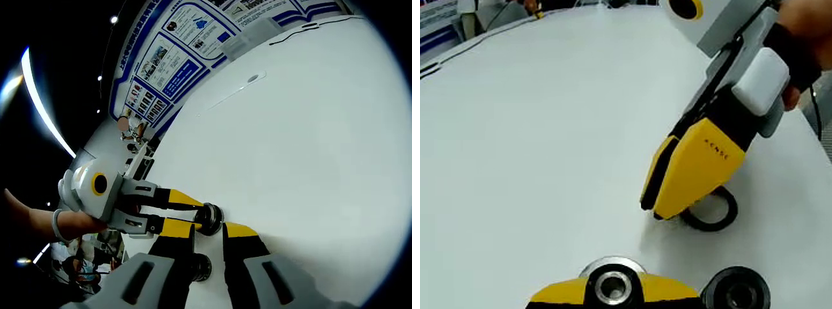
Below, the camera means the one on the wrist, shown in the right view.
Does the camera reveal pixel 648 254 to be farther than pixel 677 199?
Yes

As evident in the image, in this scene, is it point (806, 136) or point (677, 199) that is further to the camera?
point (806, 136)

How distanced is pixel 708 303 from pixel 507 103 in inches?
13.40

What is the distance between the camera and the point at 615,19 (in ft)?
2.761

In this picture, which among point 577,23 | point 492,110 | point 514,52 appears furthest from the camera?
point 577,23

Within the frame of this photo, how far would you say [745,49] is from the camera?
0.114m

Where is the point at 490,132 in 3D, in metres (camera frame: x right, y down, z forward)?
(-0.164, -0.028, 0.265)

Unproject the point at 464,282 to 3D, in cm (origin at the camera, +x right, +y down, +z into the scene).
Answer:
(-11.1, 8.9, 12.7)

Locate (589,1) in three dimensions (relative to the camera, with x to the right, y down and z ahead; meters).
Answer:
(-0.238, -1.087, 1.485)

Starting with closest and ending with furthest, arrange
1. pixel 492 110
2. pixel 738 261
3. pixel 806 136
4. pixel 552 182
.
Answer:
pixel 738 261 → pixel 552 182 → pixel 806 136 → pixel 492 110

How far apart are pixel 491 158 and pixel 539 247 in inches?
4.86

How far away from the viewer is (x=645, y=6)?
1.213 metres

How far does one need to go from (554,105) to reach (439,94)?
1.009 ft

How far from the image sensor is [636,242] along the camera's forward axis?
6.25 inches

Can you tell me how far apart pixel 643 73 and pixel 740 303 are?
1.149ft

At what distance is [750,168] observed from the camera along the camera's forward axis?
21.2cm

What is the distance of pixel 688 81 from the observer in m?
0.359

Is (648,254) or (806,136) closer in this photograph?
(648,254)

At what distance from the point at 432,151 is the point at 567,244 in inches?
9.11

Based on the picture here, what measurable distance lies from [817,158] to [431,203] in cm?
41.6

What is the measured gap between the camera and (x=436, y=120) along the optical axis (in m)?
0.302

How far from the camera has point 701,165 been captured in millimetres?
108

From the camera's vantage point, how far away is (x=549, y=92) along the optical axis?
34.1cm
